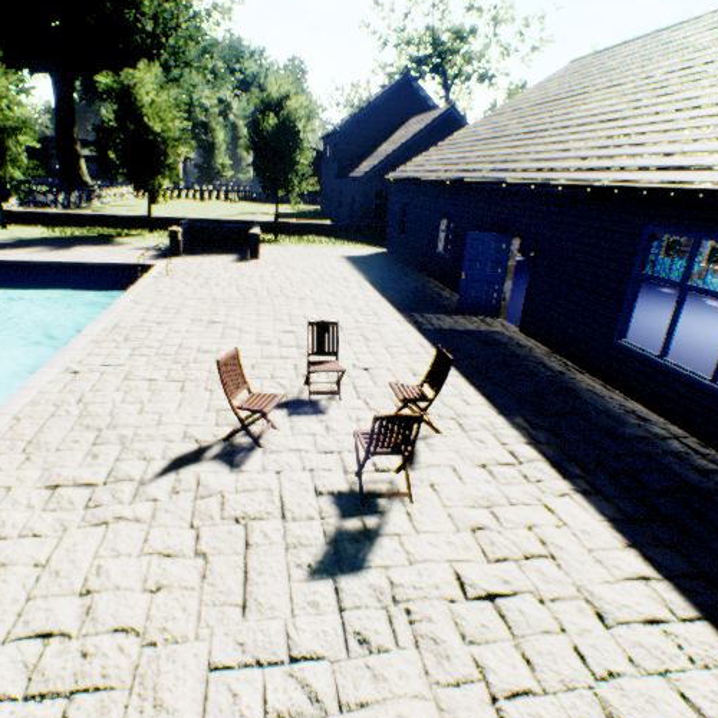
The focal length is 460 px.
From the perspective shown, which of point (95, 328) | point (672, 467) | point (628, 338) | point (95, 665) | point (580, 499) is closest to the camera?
point (95, 665)

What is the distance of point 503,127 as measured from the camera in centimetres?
1584

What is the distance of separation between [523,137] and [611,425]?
32.2ft

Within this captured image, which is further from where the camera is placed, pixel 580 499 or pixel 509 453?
pixel 509 453

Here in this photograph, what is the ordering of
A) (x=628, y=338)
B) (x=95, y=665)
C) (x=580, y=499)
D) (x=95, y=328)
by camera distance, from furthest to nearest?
(x=628, y=338)
(x=95, y=328)
(x=580, y=499)
(x=95, y=665)

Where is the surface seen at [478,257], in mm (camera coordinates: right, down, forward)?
(3109, -2681, 12139)

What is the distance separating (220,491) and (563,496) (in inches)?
155

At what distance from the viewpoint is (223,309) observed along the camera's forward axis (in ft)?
38.1

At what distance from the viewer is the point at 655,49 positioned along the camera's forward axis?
1235cm

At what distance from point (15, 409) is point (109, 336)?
3.28 m

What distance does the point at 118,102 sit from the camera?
21.4 m

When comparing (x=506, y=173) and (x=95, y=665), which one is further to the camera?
(x=506, y=173)

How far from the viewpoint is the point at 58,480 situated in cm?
500

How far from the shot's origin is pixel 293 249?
21.9m

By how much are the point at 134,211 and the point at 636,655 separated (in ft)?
128

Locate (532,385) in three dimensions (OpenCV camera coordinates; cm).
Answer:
(310, 46, 849)

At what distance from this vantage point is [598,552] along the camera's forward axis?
472 centimetres

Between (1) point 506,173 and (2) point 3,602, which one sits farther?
(1) point 506,173

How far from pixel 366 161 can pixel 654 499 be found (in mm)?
30209

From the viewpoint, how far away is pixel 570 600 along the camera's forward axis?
13.6 feet

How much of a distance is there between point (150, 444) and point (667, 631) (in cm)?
562

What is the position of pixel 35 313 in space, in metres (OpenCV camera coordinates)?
(-11.82, -1.68, 16.13)

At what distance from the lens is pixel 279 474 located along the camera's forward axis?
17.8 feet
